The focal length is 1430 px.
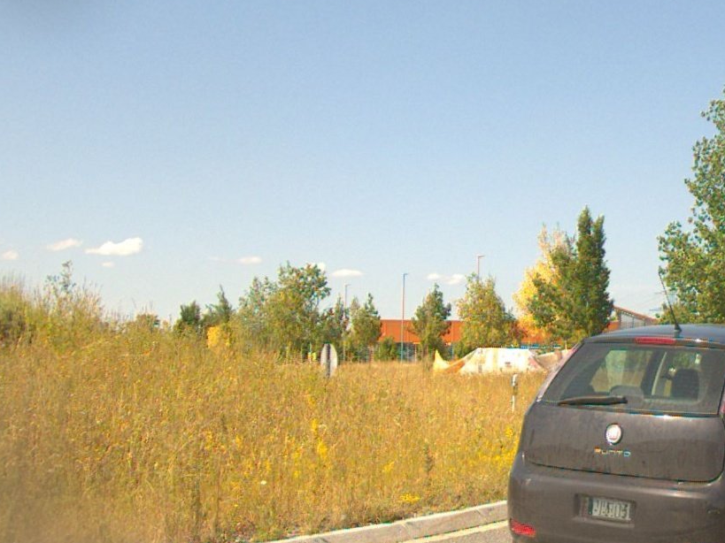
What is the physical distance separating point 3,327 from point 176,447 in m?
6.19

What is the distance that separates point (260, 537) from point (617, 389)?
3.09m

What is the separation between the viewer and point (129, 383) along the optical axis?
45.6 ft

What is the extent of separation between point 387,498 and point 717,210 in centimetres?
4032

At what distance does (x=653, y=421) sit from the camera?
22.8 feet

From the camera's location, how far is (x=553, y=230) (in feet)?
243

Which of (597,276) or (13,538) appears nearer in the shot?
(13,538)

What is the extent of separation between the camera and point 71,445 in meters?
11.7

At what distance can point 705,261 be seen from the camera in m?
47.3

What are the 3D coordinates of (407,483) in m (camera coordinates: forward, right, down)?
(11.46, 0.36, 1.62)

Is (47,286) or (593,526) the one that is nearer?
(593,526)

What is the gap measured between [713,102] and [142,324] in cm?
3467

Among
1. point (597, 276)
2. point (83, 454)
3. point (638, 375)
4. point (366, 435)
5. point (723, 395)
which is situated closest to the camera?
point (723, 395)

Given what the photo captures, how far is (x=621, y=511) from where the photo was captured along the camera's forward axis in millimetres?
6929

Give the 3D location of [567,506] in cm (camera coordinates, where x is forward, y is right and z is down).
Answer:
(720, 104, 114)

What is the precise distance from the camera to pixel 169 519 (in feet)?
31.7

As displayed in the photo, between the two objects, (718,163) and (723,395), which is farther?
(718,163)

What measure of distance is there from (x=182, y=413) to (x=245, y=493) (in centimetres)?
349

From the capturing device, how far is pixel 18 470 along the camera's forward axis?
11095mm

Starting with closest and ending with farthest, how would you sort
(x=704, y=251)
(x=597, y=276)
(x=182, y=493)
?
1. (x=182, y=493)
2. (x=704, y=251)
3. (x=597, y=276)

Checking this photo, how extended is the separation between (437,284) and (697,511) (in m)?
71.5

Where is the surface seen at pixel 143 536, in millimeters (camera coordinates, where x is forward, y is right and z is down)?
(9438, -1395, 1630)

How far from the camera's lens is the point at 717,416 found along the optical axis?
699cm
